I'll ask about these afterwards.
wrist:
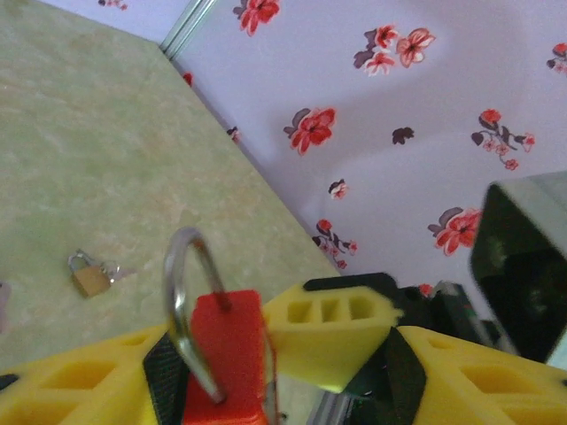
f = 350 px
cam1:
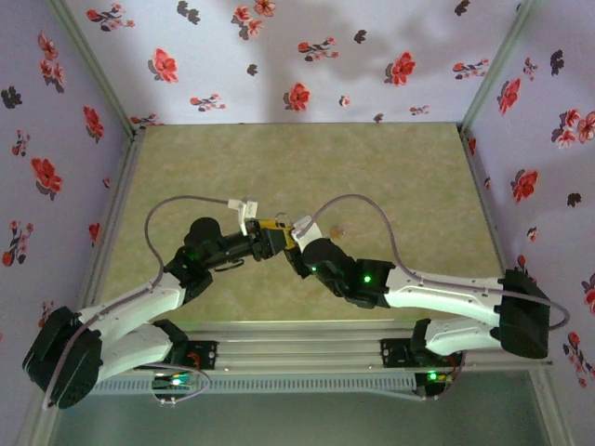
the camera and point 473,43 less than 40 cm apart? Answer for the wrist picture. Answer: No
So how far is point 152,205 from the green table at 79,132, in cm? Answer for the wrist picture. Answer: 12.4
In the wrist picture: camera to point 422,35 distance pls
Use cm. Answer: 63.2
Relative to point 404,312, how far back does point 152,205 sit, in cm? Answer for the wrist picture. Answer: 30.3
